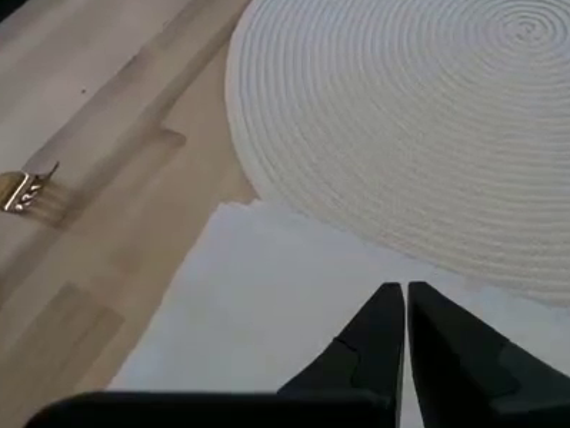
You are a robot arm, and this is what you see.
- How far from the camera would you say the napkin at (259, 308) is?
- 21.6 cm
- Taking depth into account, what's the distance between the spot at (193, 384) and the spot at (102, 314)?
- 6.6 cm
- Answer this for the image: the spot at (7, 307) closer to the camera than the spot at (562, 368)?
- no
- closest to cam between the spot at (299, 109) and the spot at (193, 384)?
- the spot at (193, 384)
- the spot at (102, 314) vs the spot at (177, 90), which is further away
- the spot at (177, 90)
- Check whether the distance from the camera to the spot at (177, 125) is below 70 cm.
- yes
